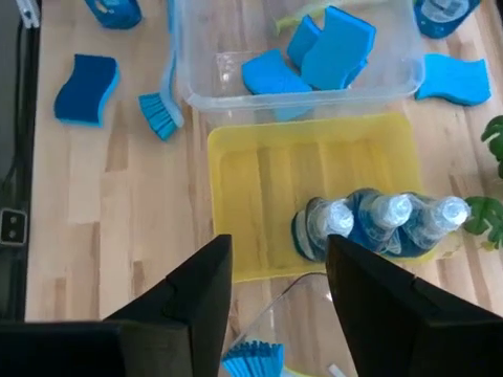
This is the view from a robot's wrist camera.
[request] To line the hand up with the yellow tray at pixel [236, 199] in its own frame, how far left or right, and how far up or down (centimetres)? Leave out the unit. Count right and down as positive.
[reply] [-3.3, 12.1]
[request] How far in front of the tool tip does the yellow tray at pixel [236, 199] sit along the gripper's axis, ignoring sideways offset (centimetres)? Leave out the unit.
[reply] 33.4
